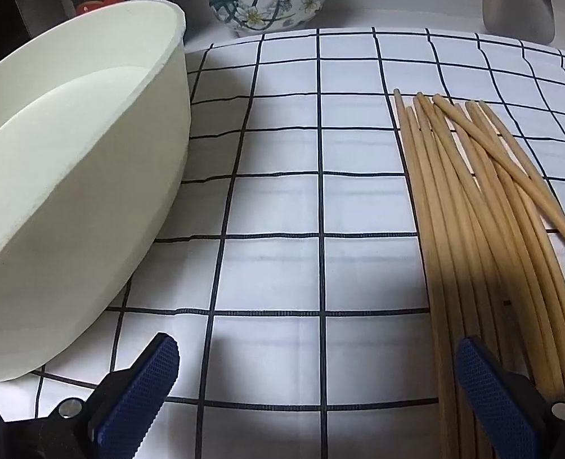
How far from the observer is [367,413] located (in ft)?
0.368

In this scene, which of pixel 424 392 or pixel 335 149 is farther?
pixel 335 149

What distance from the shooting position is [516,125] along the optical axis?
0.635 ft

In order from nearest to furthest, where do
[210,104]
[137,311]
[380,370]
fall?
[380,370], [137,311], [210,104]

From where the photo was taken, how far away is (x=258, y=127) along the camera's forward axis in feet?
0.683

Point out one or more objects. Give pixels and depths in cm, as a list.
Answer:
- cream tub (36, 202): 8.2 cm
- chopsticks (481, 258): 14.1 cm
- checked cloth (295, 202): 17.2 cm

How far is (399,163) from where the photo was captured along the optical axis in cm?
18.1

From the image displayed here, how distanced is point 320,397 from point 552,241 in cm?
14.2

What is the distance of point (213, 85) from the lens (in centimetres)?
24.2

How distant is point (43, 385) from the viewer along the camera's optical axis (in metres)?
0.128

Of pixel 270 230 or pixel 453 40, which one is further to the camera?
pixel 453 40

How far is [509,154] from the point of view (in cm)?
17.9

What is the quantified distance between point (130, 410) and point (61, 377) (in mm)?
90

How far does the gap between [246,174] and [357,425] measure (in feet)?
0.444

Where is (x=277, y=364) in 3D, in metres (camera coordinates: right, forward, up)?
(-0.003, 0.128, -0.052)

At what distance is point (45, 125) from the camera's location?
0.715ft

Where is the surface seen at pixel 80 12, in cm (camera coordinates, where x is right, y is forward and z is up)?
(-19.2, 23.1, 19.9)

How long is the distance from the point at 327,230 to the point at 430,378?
0.081 m
